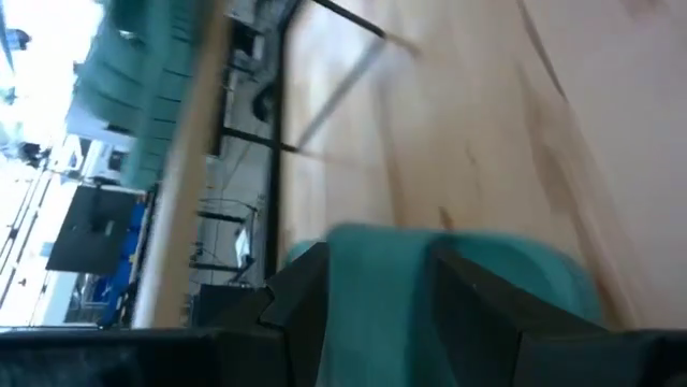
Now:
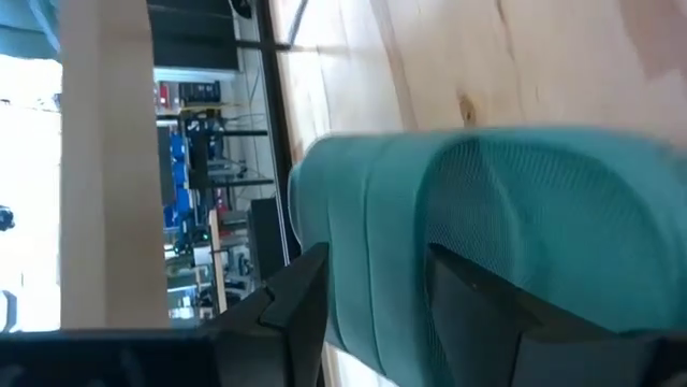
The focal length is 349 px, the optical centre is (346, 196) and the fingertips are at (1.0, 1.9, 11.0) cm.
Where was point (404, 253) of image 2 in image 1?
[400, 307]
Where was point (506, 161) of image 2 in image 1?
[473, 251]
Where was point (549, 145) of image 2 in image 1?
[499, 244]
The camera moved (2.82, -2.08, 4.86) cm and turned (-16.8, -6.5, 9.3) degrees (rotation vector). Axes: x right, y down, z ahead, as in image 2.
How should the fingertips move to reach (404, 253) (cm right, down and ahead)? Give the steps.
Same point in image 1: (400, 307)
Lens distortion: small
With the camera's turn undone = (400, 307) rotated by (16.8, 6.5, -9.3) degrees = (447, 190)
Parallax in y = 190 - 253 = -63 px
Pixels from centre = 190 - 196 = -6 px
Depth = (focal length * move down - pixels from centre * move ahead) / parallax = (349 * (-2.08) - (-6) * 4.86) / (-63) = (-725.92 - (-29.16)) / (-63) = -696.76 / (-63) = 11.1 cm
Right of the camera = (x - centre x) * depth / focal length = (404 - 346) * 11.1 / 349 = 1.8 cm
Down from the camera = (y - centre y) * depth / focal length = (253 - 196) * 11.1 / 349 = 1.8 cm
Offset = (right, down, depth) - fingertips = (1.8, 1.8, 11.1) - (1.0, 1.9, 11.0) = (0.8, -0.1, 0.1) cm
Is that point where the fingertips would close? yes
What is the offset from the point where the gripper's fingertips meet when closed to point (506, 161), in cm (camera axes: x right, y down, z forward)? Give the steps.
Same point in image 1: (473, 251)
Lens distortion: small
With the camera's turn undone = (473, 251) rotated by (16.8, 6.5, -9.3) degrees = (520, 122)
Parallax in y = 122 - 161 = -39 px
Pixels from centre = 122 - 196 = -74 px
Depth = (focal length * move down - pixels from centre * move ahead) / parallax = (349 * (-2.08) - (-74) * 4.86) / (-39) = (-725.92 - (-359.64)) / (-39) = -366.28 / (-39) = 9.4 cm
Right of the camera = (x - centre x) * depth / focal length = (506 - 346) * 9.4 / 349 = 4.3 cm
Down from the camera = (y - centre y) * depth / focal length = (161 - 196) * 9.4 / 349 = -0.9 cm
Offset = (right, down, depth) - fingertips = (4.3, -0.9, 9.4) - (1.0, 1.9, 11.0) = (3.3, -2.8, -1.6) cm
Is that point where the fingertips would close? no
